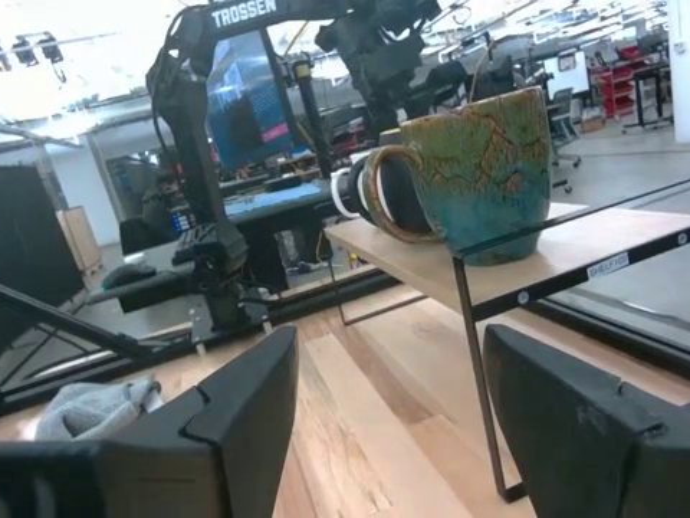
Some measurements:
The distance from the camera to the point at column 375, row 85 comes out to 55.2 centimetres.
The additional distance from the camera to the point at column 69, row 217, beyond the point at column 331, row 436, is 366.1 centimetres.
The point at column 262, row 58 has a depth from the camera of 97.1 centimetres.
The depth of the point at column 601, row 43 is 470.2 centimetres.
As for the point at column 203, row 48 and the point at column 72, row 108, the farther away is the point at column 72, row 108.
